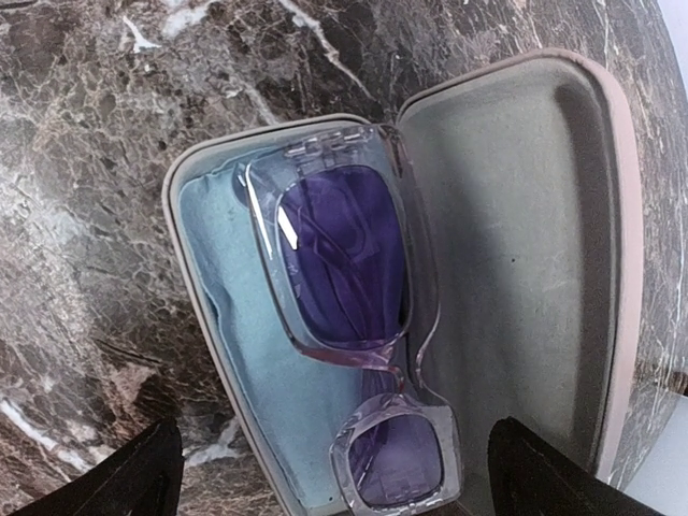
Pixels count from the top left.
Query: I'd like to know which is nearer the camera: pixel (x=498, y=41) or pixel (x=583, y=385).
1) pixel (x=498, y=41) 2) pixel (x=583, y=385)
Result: 2
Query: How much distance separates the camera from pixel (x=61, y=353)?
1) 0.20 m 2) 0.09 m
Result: 2
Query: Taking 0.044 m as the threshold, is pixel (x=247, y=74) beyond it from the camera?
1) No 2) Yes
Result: 2
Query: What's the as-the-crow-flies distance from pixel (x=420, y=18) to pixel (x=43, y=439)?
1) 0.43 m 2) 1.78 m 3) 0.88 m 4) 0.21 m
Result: 4
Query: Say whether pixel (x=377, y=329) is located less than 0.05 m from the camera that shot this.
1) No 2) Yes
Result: 1
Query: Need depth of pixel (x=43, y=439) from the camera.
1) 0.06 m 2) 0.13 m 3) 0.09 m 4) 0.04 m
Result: 3
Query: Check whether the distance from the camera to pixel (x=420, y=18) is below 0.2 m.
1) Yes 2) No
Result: 1
